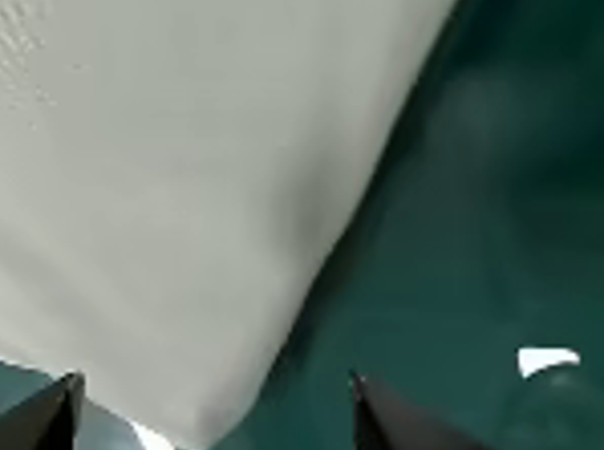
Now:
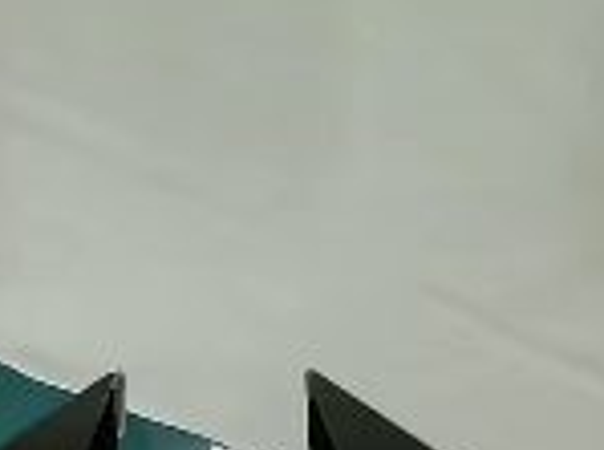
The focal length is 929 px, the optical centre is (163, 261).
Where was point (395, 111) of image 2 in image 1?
out of view
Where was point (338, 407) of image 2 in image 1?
on the gripper
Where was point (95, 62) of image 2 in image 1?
out of view
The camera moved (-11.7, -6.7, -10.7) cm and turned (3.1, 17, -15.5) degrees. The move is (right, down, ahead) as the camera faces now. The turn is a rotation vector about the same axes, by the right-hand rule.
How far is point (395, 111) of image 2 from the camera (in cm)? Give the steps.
Same point in image 1: out of view, so can't triangulate
Depth by eye ≈ 28.1 cm
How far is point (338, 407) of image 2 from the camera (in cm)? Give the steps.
Same point in image 1: it moves with the camera, so can't triangulate
Depth by eye ≈ 14.7 cm
